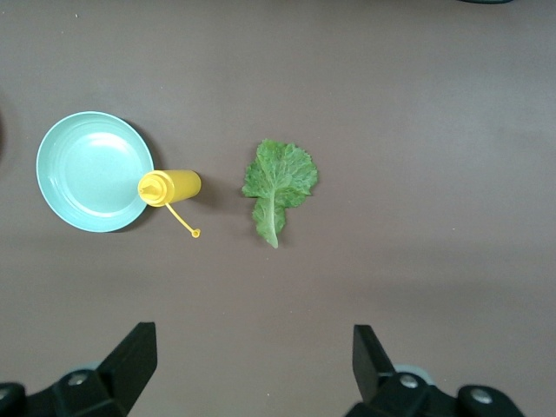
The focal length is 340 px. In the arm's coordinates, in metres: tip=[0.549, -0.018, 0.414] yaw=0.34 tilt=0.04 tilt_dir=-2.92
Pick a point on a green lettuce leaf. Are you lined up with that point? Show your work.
Green lettuce leaf: pixel (281, 177)
Spot straight below the gripper: (281, 219)
Error right in the picture ≈ 0.000 m
Error up in the picture ≈ 0.070 m
Picture right, in the arm's axes = (cos(yaw), sin(yaw)) = (cos(0.34), sin(0.34)) = (0.943, 0.333)
Picture up, in the arm's axes = (-sin(yaw), cos(yaw)) = (-0.333, 0.943)
Move = error right · picture right + error up · picture up = 0.000 · (0.943, 0.333) + 0.070 · (-0.333, 0.943) = (-0.023, 0.066) m
Target = tip + move = (0.549, -0.018) + (-0.023, 0.066) = (0.526, 0.048) m
Length of the move = √((-0.023)² + 0.066²) = 0.070 m
Lined up (within 0.02 m)? 0.070 ≥ 0.02, so no
